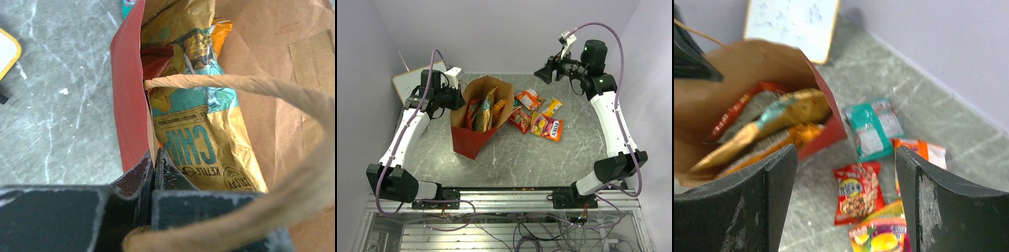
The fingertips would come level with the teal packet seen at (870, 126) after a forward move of 10.2 in.
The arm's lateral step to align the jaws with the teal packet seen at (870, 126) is 1.6 in right.
